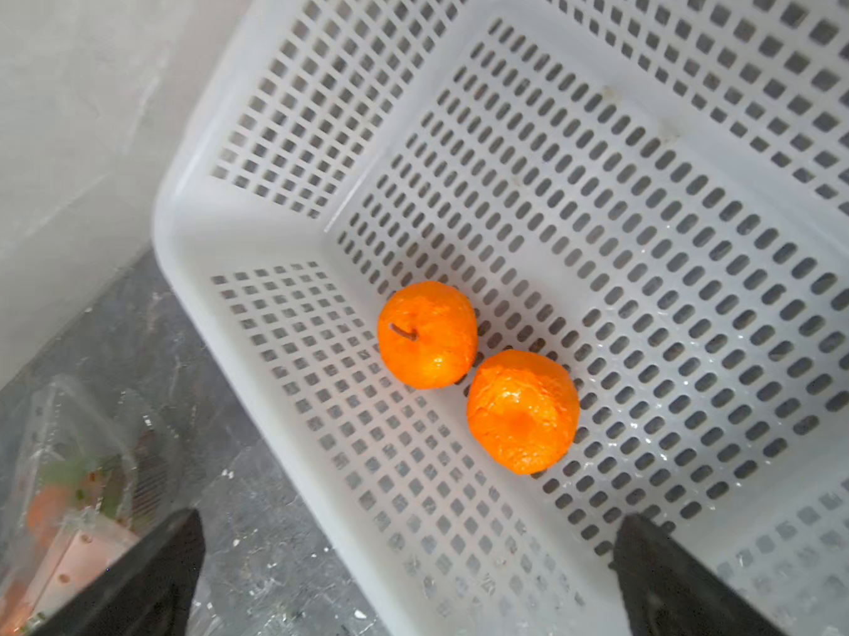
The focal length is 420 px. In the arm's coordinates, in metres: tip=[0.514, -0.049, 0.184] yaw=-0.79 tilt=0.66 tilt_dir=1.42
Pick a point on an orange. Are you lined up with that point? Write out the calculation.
Orange: pixel (522, 409)
Where the gripper would land if it went straight down: (523, 415)
Offset right in the image ≈ -0.001 m
Offset up in the image ≈ 0.002 m
Image right, in the arm's axes = (cos(yaw), sin(yaw)) = (cos(-0.79), sin(-0.79)) = (0.704, -0.710)
Image up, in the arm's axes = (-sin(yaw), cos(yaw)) = (0.710, 0.704)
Move = offset right · image right + offset up · image up = -0.001 · (0.704, -0.710) + 0.002 · (0.710, 0.704) = (0.001, 0.002) m
New position = tip + move = (0.514, -0.049) + (0.001, 0.002) = (0.515, -0.047) m
Length of the move = √(0.001² + 0.002²) = 0.002 m
Lined up (within 0.02 m)? 0.002 < 0.02, so yes
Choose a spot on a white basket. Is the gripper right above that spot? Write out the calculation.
White basket: pixel (689, 132)
Where the gripper would land if it went straight down: (523, 415)
Offset right in the image ≈ 0.077 m
Offset up in the image ≈ 0.133 m
Image right, in the arm's axes = (cos(yaw), sin(yaw)) = (cos(-0.79), sin(-0.79)) = (0.704, -0.710)
Image up, in the arm's axes = (-sin(yaw), cos(yaw)) = (0.710, 0.704)
Move = offset right · image right + offset up · image up = 0.077 · (0.704, -0.710) + 0.133 · (0.710, 0.704) = (0.149, 0.039) m
New position = tip + move = (0.514, -0.049) + (0.149, 0.039) = (0.663, -0.010) m
Length of the move = √(0.149² + 0.039²) = 0.154 m
Lined up (within 0.02 m)? 0.154 ≥ 0.02, so no
